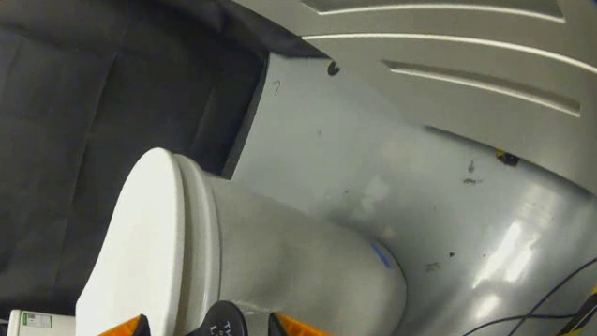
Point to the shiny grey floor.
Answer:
(447, 217)

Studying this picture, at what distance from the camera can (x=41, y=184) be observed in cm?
72.7

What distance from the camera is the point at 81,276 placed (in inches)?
31.56

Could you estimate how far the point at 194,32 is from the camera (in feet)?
3.13

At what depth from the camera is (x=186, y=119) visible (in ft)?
3.26

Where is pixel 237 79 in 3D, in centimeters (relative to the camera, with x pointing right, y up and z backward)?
(-21.0, 38.2, -108.9)

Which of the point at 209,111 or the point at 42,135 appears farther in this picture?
the point at 209,111

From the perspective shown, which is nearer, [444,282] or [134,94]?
[444,282]

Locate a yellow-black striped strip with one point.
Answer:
(588, 306)

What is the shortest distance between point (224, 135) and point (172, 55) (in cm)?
38.0

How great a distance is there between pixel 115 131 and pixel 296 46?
0.69 metres

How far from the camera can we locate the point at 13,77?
2.014 feet

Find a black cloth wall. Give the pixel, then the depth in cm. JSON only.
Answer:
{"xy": [25, 170], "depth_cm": 69.0}

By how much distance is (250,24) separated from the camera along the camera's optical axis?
0.96 meters

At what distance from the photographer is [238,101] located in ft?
3.62

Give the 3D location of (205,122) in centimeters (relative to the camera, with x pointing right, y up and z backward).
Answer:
(-31.9, 18.8, -103.6)

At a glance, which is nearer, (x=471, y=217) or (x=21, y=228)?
(x=471, y=217)

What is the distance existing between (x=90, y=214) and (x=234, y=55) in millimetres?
840

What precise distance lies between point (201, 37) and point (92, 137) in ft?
1.83

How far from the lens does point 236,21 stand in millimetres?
979

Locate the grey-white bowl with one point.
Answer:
[298, 274]
